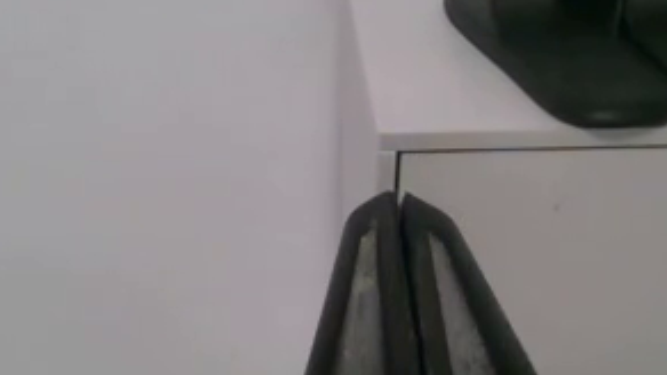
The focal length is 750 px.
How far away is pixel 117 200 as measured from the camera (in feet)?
2.126

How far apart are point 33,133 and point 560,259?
43.8 centimetres

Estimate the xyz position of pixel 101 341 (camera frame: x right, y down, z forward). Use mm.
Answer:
(-232, 154, 727)

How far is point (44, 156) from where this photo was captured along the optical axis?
2.040 ft

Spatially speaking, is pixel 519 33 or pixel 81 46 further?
pixel 81 46

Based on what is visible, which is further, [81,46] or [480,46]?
[81,46]

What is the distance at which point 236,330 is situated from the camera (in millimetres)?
728

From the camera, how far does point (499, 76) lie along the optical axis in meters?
0.388

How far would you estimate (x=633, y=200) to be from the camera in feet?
1.200

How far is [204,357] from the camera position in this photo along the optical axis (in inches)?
29.36

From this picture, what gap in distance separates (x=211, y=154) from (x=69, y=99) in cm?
12.0

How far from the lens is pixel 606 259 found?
38.3 centimetres

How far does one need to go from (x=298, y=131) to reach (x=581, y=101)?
1.046ft

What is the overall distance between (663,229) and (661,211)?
0.040ft

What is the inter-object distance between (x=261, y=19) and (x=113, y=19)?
0.112 metres

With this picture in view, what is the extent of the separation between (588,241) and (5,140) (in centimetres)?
46.9

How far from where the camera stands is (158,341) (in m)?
0.731

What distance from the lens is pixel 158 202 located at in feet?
2.134

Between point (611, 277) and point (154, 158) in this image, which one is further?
point (154, 158)

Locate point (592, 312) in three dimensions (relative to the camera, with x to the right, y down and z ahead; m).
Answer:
(0.143, 0.069, 0.403)

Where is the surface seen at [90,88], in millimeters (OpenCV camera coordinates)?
(-194, -78, 597)
